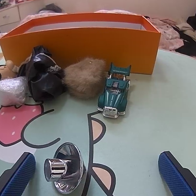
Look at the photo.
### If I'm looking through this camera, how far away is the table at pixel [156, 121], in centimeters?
Approx. 15.3 centimeters

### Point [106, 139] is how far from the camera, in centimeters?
Approx. 13.5 centimeters

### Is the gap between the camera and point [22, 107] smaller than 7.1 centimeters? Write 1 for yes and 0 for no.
0

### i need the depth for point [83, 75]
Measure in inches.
Approx. 6.3 inches

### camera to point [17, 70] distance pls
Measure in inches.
Approx. 6.9 inches

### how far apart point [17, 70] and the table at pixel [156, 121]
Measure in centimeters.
Approx. 18.8 centimeters

